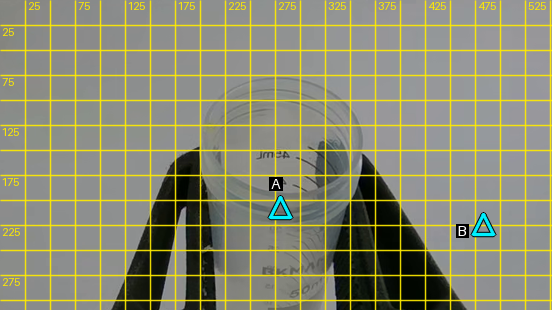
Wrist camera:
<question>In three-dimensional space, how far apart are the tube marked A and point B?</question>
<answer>Just about 0.268 m.</answer>
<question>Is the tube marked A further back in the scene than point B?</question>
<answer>no</answer>
